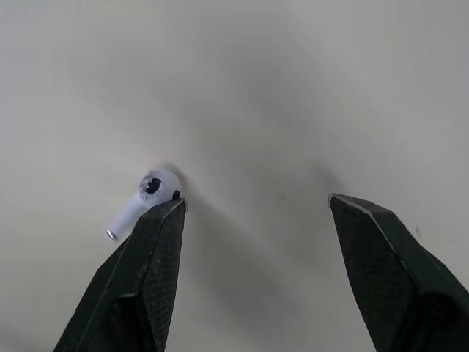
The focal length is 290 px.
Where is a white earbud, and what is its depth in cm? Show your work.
Pixel: (160, 186)
Edge pixels: (117, 217), (176, 176)
Span in the image = √((176 - 117)² + (217 - 176)²) = 72 px
Real span ≈ 2.7 cm
Distance from the camera = focal length · real span / span in the image = 290 · 2.7 / 72 = 10.9 cm
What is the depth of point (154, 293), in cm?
6.6
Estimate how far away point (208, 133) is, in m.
0.110
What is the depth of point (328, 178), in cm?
11.7
